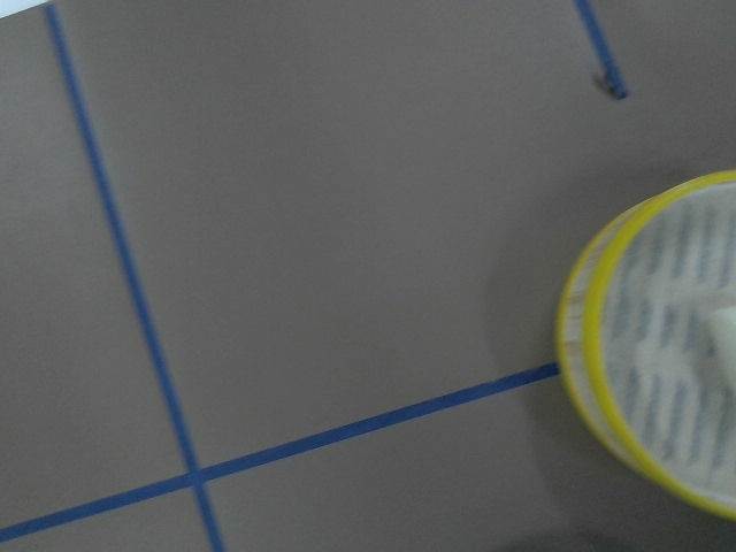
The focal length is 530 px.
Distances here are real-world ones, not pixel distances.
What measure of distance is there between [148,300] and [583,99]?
1.210 ft

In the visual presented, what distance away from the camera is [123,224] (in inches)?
16.69

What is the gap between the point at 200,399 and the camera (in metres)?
0.41

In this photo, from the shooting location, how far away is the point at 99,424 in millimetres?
417

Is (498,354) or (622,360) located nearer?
(622,360)

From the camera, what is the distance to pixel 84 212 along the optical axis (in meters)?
0.43

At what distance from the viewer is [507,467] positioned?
15.44 inches

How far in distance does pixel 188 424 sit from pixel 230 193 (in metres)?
0.18

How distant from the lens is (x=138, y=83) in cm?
43.1

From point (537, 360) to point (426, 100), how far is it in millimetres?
215

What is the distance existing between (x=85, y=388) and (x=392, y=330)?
0.805 feet

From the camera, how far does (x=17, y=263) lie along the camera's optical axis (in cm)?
42.9

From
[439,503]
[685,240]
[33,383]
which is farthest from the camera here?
[33,383]

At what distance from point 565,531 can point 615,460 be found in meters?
0.06

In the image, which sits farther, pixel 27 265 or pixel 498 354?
pixel 27 265

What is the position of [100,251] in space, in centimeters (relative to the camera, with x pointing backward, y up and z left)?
(-42.4, 2.2, 21.3)

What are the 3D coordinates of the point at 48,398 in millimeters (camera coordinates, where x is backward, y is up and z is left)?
(-421, -94, 252)

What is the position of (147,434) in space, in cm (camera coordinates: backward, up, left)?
(-41.3, -12.0, 17.1)

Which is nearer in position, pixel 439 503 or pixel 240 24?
pixel 439 503

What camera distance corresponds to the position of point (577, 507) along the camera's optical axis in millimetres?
385

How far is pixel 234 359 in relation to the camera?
412 mm

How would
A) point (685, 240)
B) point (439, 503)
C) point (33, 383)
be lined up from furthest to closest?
point (33, 383), point (439, 503), point (685, 240)

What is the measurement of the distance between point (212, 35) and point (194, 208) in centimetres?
14.1
